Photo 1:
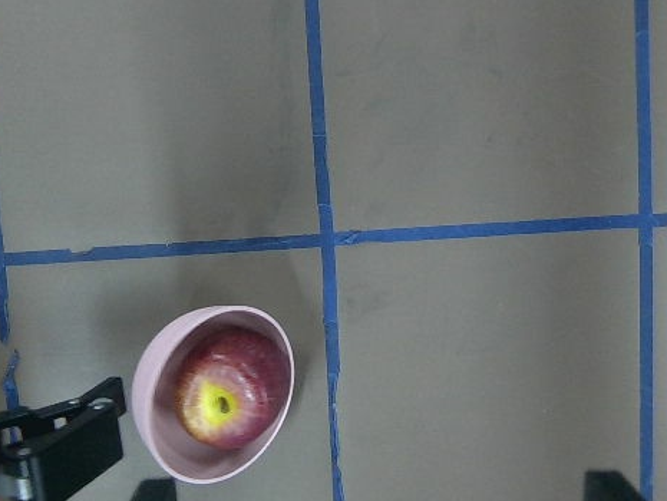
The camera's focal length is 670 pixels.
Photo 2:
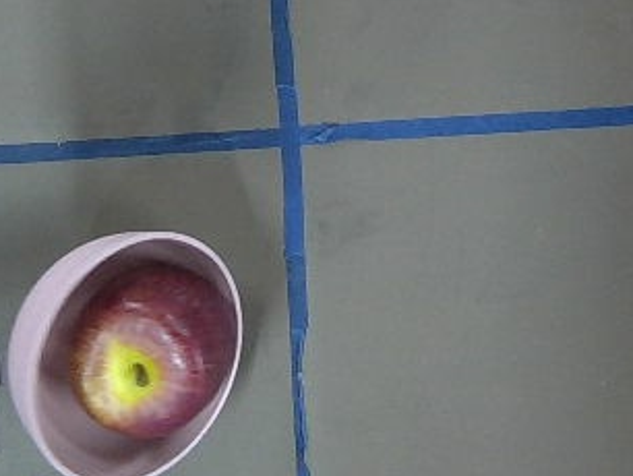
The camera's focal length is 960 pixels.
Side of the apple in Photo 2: left.
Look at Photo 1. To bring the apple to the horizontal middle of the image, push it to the right.
